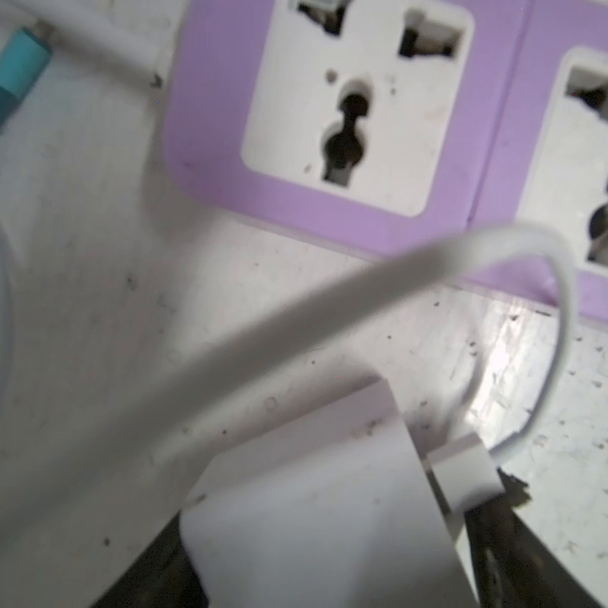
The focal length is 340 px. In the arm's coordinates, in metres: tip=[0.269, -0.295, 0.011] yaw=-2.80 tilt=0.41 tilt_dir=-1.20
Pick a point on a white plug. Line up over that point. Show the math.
White plug: pixel (320, 505)
Spot straight below the gripper: (339, 494)
Error right in the image ≈ -0.004 m
Error up in the image ≈ 0.014 m (measured in the arm's xy plane; from this camera angle, the point appears below the landing spot)
Image right, in the arm's axes = (cos(yaw), sin(yaw)) = (cos(-2.80), sin(-2.80)) = (-0.942, -0.335)
Image up, in the arm's axes = (-sin(yaw), cos(yaw)) = (0.335, -0.942)
Move = error right · image right + error up · image up = -0.004 · (-0.942, -0.335) + 0.014 · (0.335, -0.942) = (0.008, -0.012) m
Goal = tip + move = (0.269, -0.295) + (0.008, -0.012) = (0.277, -0.307) m
Length of the move = √(0.008² + (-0.012)²) = 0.014 m
Lined up to begin with (within 0.02 m)? 0.014 < 0.02, so yes
